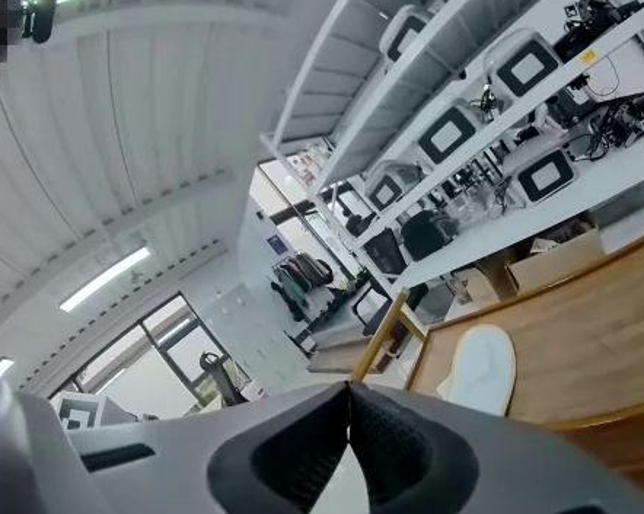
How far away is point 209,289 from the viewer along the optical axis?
390.2 centimetres

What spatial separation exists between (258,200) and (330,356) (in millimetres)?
4085

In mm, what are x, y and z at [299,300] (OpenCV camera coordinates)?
(-442, 833, 4191)

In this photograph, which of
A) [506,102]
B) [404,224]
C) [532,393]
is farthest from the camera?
[404,224]

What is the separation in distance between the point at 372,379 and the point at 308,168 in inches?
70.12

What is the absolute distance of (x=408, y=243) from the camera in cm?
136.6

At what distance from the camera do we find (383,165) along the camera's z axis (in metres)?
1.189

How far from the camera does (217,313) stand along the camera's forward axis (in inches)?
137.58

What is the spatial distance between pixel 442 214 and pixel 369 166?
69.6 cm

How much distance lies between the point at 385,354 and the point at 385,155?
64.47 inches

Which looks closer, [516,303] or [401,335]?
[516,303]

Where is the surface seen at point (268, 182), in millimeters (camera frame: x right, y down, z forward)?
(-1424, -1969, 5768)

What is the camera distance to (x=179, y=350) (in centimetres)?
348.9

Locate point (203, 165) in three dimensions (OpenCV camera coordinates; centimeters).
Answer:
(-139.8, -108.0, 240.9)

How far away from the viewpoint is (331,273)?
4.652 meters

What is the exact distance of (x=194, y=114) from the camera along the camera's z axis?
176.7cm

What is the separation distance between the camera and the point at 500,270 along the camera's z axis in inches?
35.98

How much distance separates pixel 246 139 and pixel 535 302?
113.18 inches

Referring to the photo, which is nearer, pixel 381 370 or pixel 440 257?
pixel 440 257

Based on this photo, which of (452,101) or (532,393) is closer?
(532,393)

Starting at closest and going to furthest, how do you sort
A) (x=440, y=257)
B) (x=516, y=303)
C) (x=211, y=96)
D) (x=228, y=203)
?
(x=516, y=303)
(x=440, y=257)
(x=211, y=96)
(x=228, y=203)

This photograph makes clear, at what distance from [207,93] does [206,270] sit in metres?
3.113

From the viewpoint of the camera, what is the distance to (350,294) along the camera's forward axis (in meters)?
4.710
